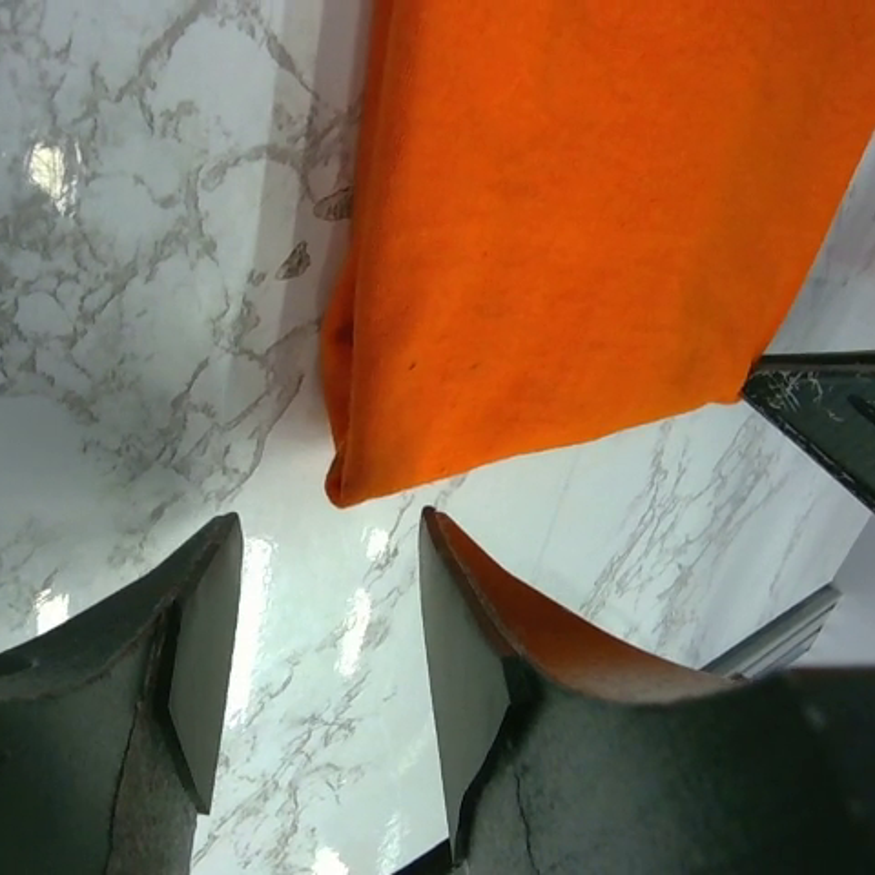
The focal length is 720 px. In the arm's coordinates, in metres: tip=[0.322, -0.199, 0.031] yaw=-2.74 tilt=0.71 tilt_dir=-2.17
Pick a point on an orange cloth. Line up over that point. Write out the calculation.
Orange cloth: at (602, 183)
Going straight down, the gripper lands at: (270, 482)
Error right in the picture ≈ 0.083 m
Error up in the picture ≈ 0.059 m
Picture right, in the arm's axes = (cos(yaw), sin(yaw)) = (cos(-2.74), sin(-2.74)) = (-0.920, -0.391)
Picture up, in the arm's axes = (-sin(yaw), cos(yaw)) = (0.391, -0.920)
Move = error right × picture right + error up × picture up = 0.083 × (-0.920, -0.391) + 0.059 × (0.391, -0.920) = (-0.053, -0.087) m
Goal = tip + move = (0.322, -0.199) + (-0.053, -0.087) = (0.269, -0.286) m
Distance to move = √((-0.053)² + (-0.087)²) = 0.102 m
Lined up before moving (within 0.02 m)? 0.102 ≥ 0.02, so no
